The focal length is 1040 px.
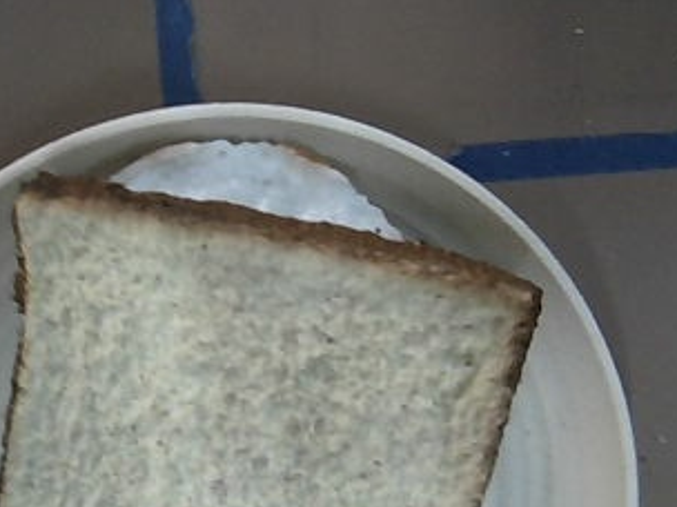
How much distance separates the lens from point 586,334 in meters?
0.25

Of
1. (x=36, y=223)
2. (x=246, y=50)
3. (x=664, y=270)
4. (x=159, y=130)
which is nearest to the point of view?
(x=36, y=223)

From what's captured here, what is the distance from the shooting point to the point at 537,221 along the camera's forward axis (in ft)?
0.92

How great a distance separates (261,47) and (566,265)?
98 mm

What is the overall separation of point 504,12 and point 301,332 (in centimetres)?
10.9

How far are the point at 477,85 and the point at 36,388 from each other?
0.448 ft

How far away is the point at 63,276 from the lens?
207 mm

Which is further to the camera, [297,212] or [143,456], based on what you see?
[297,212]

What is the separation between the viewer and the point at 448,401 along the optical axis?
0.721 ft

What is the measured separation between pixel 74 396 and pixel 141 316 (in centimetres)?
2.2

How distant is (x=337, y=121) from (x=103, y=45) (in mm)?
63

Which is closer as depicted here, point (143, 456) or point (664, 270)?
point (143, 456)

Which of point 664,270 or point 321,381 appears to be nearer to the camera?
point 321,381

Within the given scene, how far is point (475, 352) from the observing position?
21.9 cm

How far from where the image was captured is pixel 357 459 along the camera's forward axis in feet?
0.72

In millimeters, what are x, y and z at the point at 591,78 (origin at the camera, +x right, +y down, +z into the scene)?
(64, -44, 279)

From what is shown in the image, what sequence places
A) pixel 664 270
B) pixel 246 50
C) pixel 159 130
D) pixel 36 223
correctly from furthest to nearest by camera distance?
pixel 664 270 > pixel 246 50 > pixel 159 130 > pixel 36 223

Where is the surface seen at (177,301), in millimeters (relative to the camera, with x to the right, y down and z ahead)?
(-33, 10, 210)

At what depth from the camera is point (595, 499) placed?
265mm

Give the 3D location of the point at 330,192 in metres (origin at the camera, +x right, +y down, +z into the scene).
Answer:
(-0.002, -0.014, 0.245)

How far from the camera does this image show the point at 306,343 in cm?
21.4

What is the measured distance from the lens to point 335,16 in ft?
0.87

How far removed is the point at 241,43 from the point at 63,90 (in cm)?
4.6
